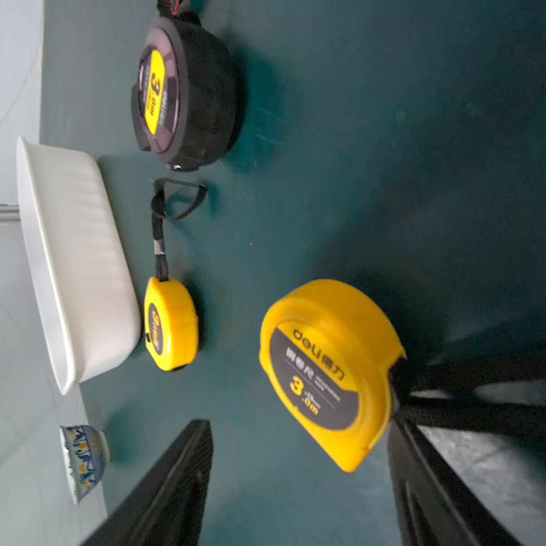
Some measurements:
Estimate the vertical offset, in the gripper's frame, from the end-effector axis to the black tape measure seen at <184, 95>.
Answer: The TCP, moving up or down in gripper coordinates to center on the black tape measure seen at <184, 95>, needs to go 3.5 inches up.
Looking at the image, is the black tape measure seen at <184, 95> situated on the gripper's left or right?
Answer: For the black tape measure seen at <184, 95>, it's left.
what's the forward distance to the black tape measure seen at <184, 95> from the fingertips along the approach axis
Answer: Roughly 3.6 inches ahead of the tips.
